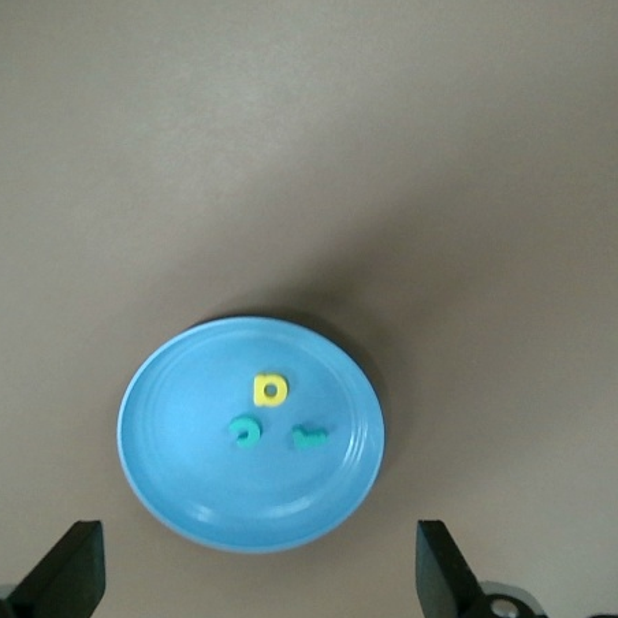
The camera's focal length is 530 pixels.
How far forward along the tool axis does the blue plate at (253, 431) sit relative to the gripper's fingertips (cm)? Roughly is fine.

24 centimetres

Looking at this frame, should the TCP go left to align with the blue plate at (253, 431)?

yep

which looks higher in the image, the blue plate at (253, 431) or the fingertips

the blue plate at (253, 431)

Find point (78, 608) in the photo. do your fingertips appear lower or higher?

higher

